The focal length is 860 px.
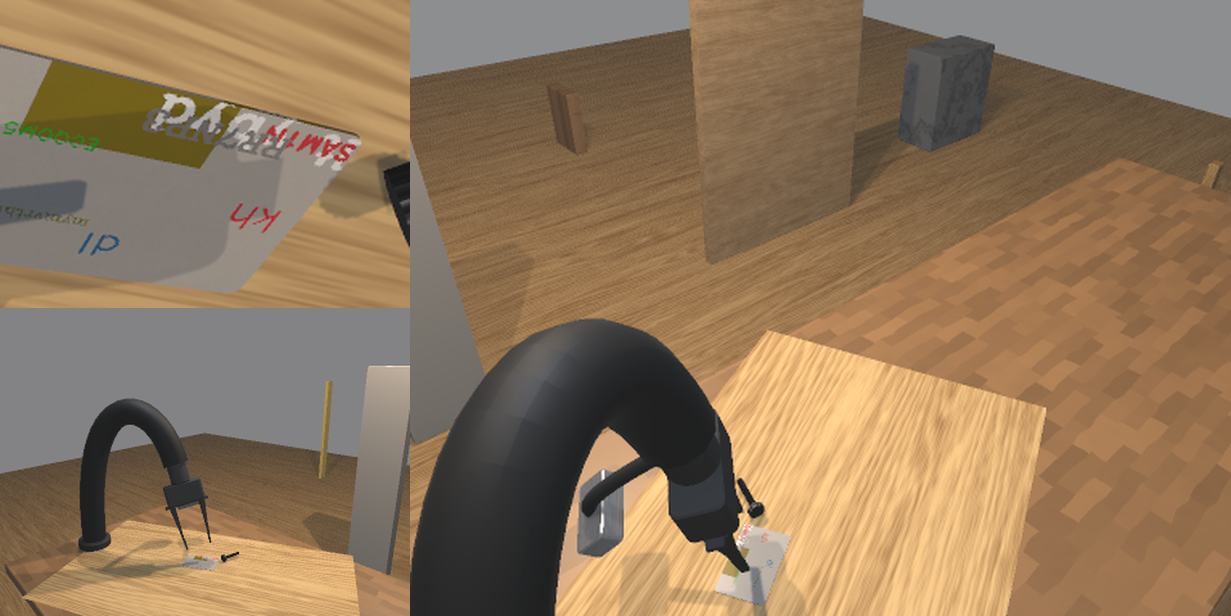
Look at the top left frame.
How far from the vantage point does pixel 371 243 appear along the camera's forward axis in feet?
0.650

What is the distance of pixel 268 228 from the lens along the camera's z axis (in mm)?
185

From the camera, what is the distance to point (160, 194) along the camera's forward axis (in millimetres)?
169

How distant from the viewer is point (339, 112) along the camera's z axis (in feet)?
0.536

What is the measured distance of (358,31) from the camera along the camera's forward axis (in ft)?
0.490
